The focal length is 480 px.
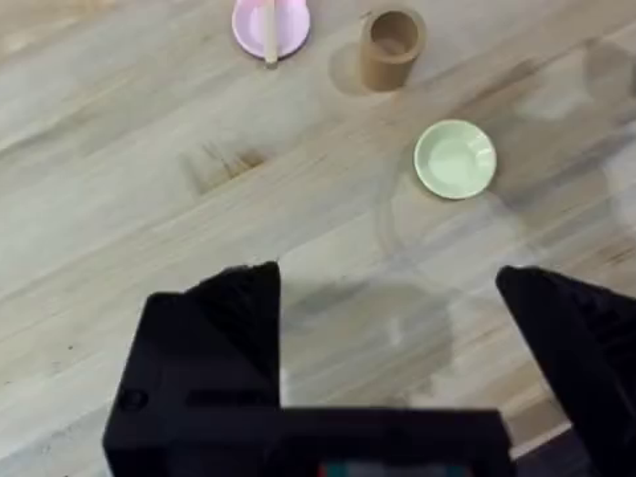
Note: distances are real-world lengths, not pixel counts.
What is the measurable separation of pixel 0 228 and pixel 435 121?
446 mm

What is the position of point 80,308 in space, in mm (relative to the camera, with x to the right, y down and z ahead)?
(-230, 67, 449)

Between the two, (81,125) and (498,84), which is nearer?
(81,125)

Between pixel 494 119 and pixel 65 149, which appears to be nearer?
pixel 65 149

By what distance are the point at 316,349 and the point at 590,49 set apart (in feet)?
1.359

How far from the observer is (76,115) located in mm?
475

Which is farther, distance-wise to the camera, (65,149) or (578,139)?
(578,139)

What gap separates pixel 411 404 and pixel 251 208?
241 millimetres

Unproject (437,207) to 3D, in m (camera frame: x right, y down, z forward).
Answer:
(0.117, -0.031, 0.486)

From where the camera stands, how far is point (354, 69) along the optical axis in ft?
1.641

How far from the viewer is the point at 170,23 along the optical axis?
49.5 cm

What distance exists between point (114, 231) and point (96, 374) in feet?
0.452

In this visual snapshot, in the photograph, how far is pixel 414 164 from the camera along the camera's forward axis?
1.583ft

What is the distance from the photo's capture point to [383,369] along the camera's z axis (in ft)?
1.511

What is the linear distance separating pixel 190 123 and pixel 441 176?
257 mm

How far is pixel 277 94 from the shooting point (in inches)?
19.36

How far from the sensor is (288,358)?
1.495 feet

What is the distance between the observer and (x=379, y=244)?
0.477 metres

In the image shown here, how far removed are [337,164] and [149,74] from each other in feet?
0.704

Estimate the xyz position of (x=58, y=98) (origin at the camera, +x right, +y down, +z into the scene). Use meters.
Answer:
(-0.265, -0.143, 0.476)

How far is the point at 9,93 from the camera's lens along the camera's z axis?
1.554 feet
